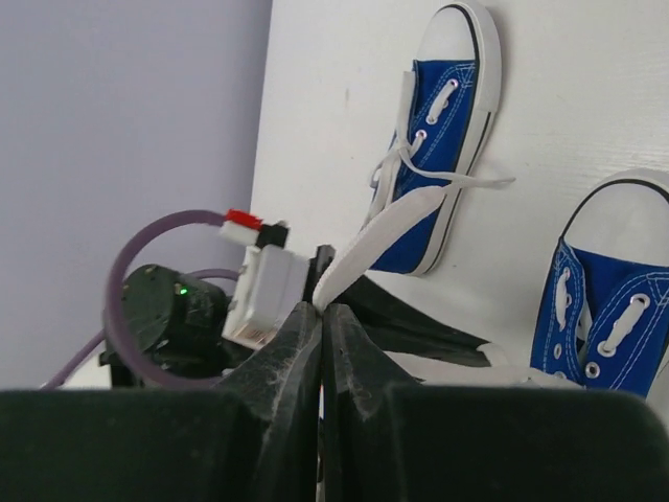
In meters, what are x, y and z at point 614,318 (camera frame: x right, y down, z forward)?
(0.164, 0.039, 0.263)

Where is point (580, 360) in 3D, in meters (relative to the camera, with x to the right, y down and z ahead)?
(0.152, 0.068, 0.278)

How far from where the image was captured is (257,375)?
0.083m

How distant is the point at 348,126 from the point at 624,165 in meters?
0.342

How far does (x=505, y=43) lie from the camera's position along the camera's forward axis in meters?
0.385

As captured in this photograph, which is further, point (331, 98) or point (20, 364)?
point (20, 364)

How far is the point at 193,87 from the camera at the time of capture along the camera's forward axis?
770mm

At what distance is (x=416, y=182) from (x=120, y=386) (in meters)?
0.294

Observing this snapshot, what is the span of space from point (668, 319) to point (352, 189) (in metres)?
0.371

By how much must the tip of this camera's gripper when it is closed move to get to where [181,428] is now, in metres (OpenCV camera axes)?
(-0.008, -0.004, -0.115)

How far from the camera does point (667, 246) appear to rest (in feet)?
0.831

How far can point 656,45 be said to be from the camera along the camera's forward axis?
11.48 inches

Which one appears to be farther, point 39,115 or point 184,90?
point 184,90

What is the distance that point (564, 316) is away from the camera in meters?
0.292

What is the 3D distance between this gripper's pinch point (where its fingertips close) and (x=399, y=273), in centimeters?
30.5

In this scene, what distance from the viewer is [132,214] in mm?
764

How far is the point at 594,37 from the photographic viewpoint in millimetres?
323

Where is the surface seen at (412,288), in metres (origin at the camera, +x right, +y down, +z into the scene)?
(0.082, 0.039, 0.474)

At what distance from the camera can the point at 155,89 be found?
73.9 centimetres

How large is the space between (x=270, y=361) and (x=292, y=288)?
138 millimetres

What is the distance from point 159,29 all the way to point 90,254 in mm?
385

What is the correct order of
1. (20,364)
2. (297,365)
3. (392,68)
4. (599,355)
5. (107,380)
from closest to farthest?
(297,365), (599,355), (107,380), (392,68), (20,364)

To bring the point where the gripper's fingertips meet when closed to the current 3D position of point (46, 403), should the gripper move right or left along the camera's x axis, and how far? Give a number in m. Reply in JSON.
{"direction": "left", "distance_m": 0.018}

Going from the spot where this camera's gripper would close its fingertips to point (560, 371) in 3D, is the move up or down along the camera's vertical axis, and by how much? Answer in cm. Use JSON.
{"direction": "down", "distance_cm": 6.1}

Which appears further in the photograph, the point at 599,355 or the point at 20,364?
the point at 20,364

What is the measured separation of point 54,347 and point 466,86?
2.459 feet

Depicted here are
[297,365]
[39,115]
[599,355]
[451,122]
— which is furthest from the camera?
[39,115]
